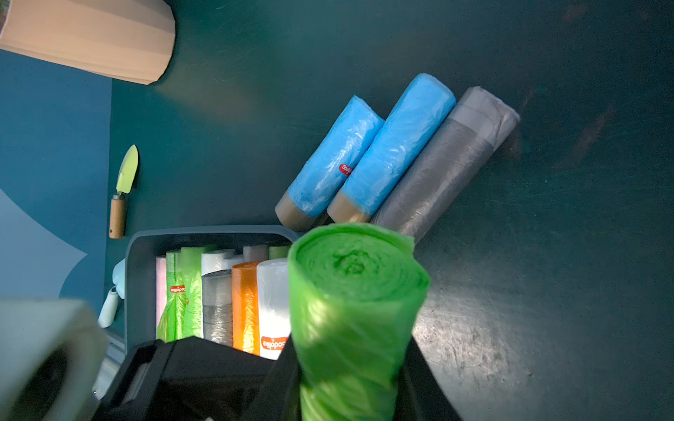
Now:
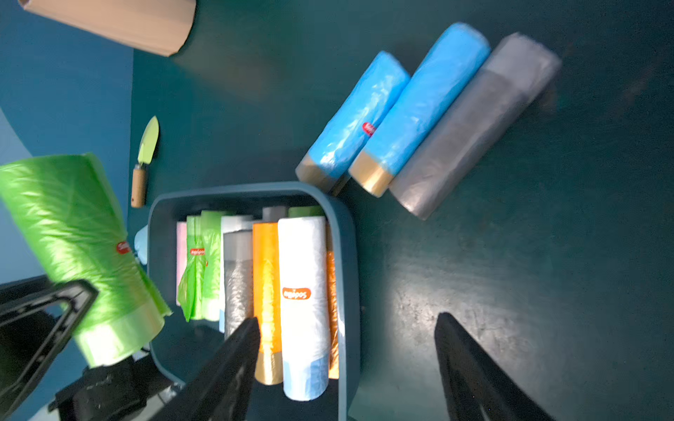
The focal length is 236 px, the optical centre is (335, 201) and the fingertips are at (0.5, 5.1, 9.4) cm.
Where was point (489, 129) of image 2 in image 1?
[458, 176]
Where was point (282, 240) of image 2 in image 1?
[260, 286]
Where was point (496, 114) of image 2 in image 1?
[463, 163]
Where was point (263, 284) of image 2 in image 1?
[243, 331]
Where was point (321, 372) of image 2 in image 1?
out of view
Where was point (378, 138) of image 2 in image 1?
[355, 180]
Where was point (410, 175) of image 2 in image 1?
[387, 217]
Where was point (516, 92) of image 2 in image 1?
[481, 142]
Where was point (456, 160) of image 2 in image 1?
[429, 204]
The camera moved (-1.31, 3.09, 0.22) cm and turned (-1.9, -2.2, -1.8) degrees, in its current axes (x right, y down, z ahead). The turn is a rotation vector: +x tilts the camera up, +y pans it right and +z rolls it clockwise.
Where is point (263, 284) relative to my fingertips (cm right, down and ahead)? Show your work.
Same point in image 1: (243, 331)
Lens distortion: small, but non-square pixels can throw off triangulation
Depth ≈ 24.1 cm
Right of the camera ≈ -7.4 cm
Down from the camera ≈ 8.0 cm
Offset = (right, down, depth) − fingertips = (-7.4, 8.0, 24.1) − (0.5, 5.1, 9.4) = (-7.9, 2.9, 14.7) cm
Between the fingers? no
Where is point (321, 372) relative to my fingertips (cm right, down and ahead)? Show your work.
Same point in image 1: out of view, so can't triangulate
Depth ≈ 21.0 cm
Right of the camera ≈ -1.3 cm
Down from the camera ≈ 14.2 cm
Offset = (right, down, depth) − fingertips = (-1.3, 14.2, 21.0) − (0.5, 5.1, 9.4) = (-1.8, 9.1, 11.6) cm
Between the fingers? no
